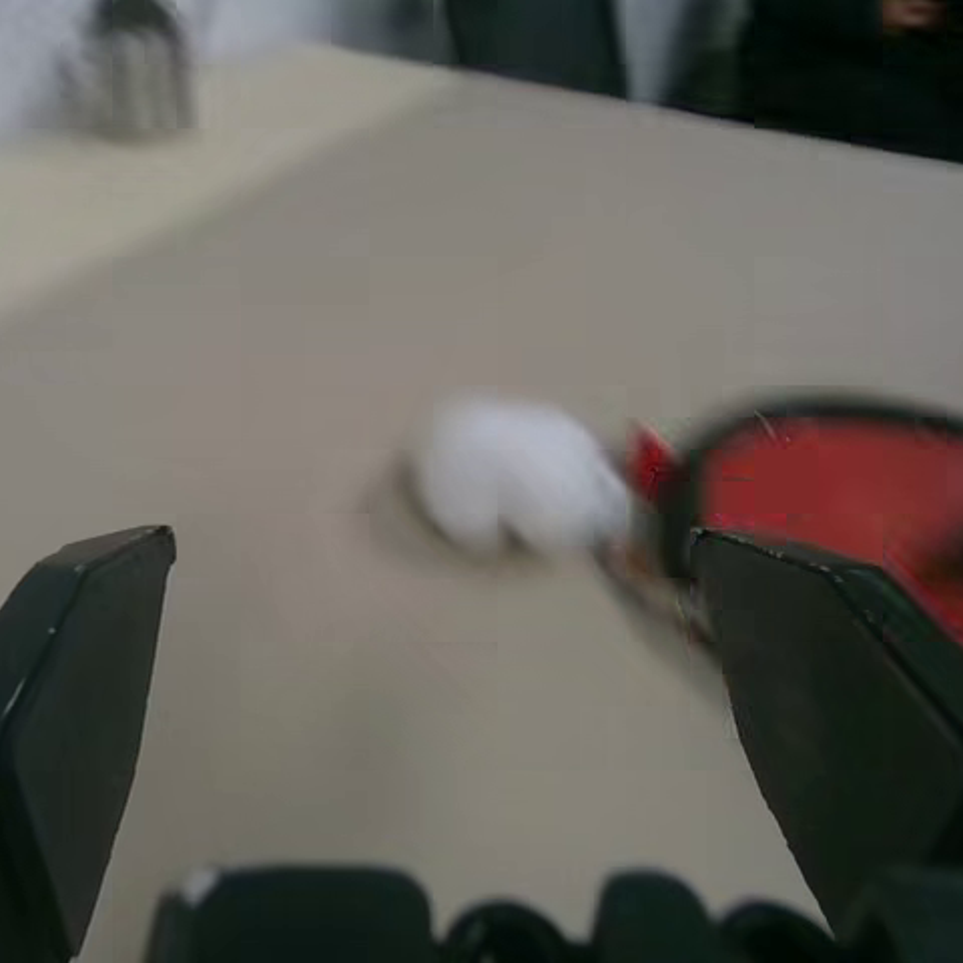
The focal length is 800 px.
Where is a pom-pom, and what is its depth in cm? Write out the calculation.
Pixel: (514, 476)
Endpoints: (410, 476), (620, 476)
Size in pixels = 620 - 410 = 210 px
True size ~ 8.0 cm
Distance from the camera = focal length * true size / size in pixels = 800 * 8.0 / 210 = 30.5 cm
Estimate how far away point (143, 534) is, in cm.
9.5
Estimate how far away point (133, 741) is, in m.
0.086
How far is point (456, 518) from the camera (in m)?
0.287
